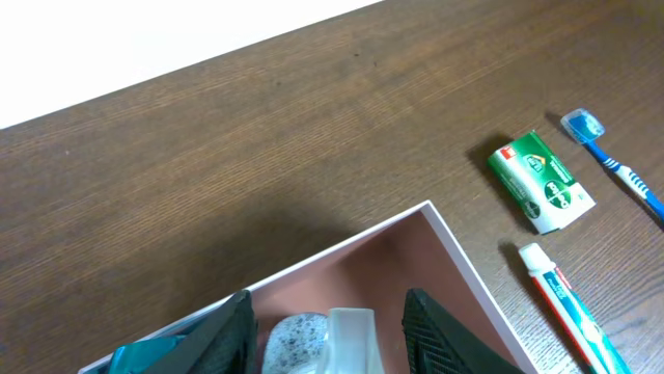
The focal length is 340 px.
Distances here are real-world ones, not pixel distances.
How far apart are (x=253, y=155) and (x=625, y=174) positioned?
14.80 inches

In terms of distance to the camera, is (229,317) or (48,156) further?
(48,156)

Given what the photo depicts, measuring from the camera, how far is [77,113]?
28.8cm

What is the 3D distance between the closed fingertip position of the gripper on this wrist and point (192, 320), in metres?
0.10

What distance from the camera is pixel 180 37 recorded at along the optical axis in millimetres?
298

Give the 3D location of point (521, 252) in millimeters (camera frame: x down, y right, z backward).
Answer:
(56, 163, -290)

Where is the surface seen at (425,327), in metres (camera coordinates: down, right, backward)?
(0.031, 0.021, -0.075)

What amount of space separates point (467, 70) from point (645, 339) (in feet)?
1.00

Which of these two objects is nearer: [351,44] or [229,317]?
[229,317]

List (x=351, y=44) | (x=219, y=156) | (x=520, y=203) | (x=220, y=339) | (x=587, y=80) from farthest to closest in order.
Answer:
(x=587, y=80), (x=351, y=44), (x=520, y=203), (x=219, y=156), (x=220, y=339)

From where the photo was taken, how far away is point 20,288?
229mm

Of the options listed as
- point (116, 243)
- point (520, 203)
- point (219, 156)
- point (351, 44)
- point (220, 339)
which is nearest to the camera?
point (220, 339)

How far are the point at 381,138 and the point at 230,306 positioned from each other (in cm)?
26.9

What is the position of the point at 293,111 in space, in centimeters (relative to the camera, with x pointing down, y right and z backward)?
(-7.3, -3.9, -32.5)

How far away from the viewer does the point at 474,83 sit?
380mm

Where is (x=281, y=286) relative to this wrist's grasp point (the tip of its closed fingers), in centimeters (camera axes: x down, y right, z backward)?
(3.5, -3.5, -14.0)

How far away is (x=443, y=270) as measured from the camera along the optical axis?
8.23 inches

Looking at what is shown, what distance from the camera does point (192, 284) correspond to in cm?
24.8

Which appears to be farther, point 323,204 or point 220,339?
point 323,204

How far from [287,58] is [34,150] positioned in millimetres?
235

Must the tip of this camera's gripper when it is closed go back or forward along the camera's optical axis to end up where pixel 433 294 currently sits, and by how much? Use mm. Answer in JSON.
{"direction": "forward", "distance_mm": 132}

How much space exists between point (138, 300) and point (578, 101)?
49.3cm

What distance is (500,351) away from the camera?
0.616ft

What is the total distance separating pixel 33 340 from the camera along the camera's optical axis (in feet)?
0.72

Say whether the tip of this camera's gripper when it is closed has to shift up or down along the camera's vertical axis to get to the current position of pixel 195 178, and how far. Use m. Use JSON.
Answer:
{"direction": "up", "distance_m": 0.042}

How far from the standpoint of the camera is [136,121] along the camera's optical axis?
0.29 meters

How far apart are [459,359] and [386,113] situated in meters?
0.30
